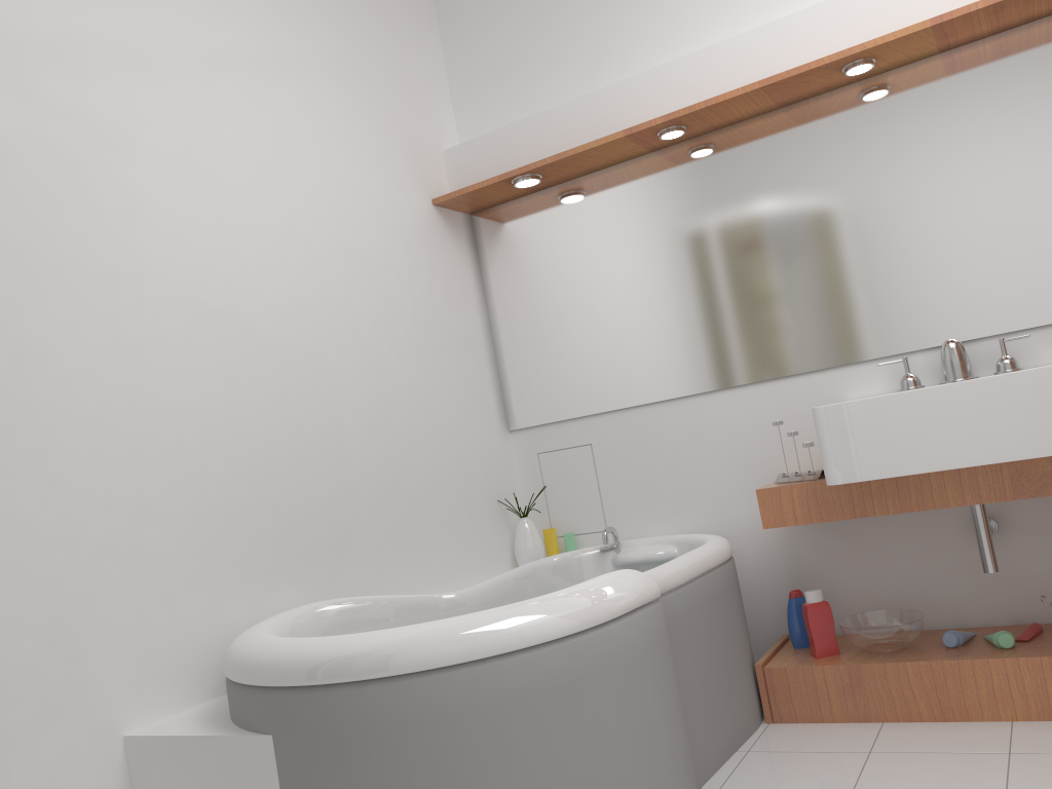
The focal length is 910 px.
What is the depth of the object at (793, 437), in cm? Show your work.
Edges: (781, 420), (781, 483)
True span ~ 19.9 cm
Span in pixels = 483 - 420 = 63 px
Distance from the camera = focal length * true span / span in pixels = 910 * 19.9 / 63 = 287.4 cm
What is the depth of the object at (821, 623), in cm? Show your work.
Edges: (812, 589), (826, 656)
True span ~ 21.1 cm
Span in pixels = sqrt((826 - 812)**2 + (656 - 589)**2) = 68 px
Distance from the camera = focal length * true span / span in pixels = 910 * 21.1 / 68 = 282.4 cm
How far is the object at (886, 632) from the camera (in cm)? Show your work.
Edges: (839, 624), (923, 614)
True span ~ 25.5 cm
Span in pixels = sqrt((923 - 839)**2 + (624 - 614)**2) = 85 px
Distance from the camera = focal length * true span / span in pixels = 910 * 25.5 / 85 = 273.0 cm
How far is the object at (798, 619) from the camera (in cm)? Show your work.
Edges: (794, 589), (799, 648)
True span ~ 19.3 cm
Span in pixels = sqrt((799 - 794)**2 + (648 - 589)**2) = 59 px
Distance from the camera = focal length * true span / span in pixels = 910 * 19.3 / 59 = 297.7 cm
